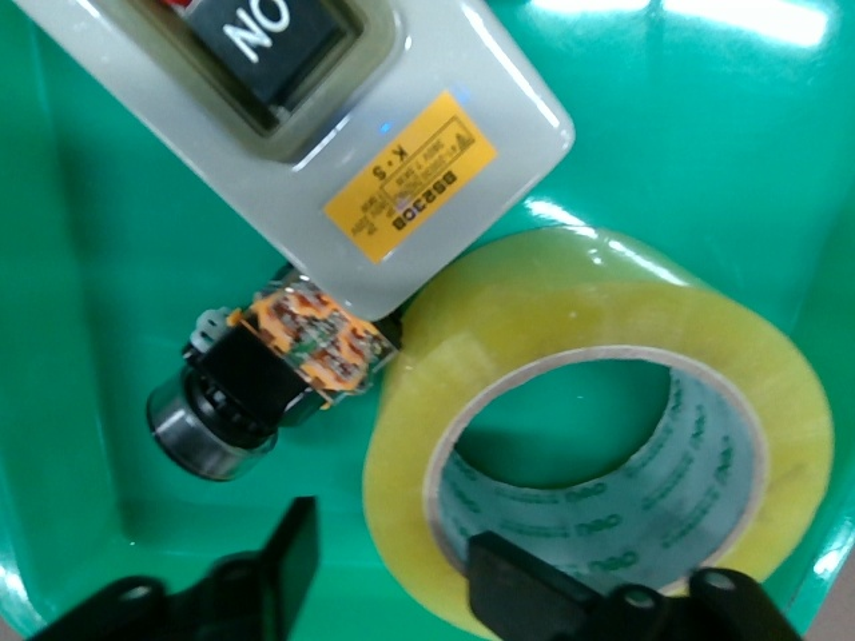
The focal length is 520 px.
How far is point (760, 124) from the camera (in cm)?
13.4
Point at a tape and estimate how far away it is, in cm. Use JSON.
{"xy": [588, 441], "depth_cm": 17.3}
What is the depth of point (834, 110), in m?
0.133
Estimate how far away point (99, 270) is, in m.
0.147
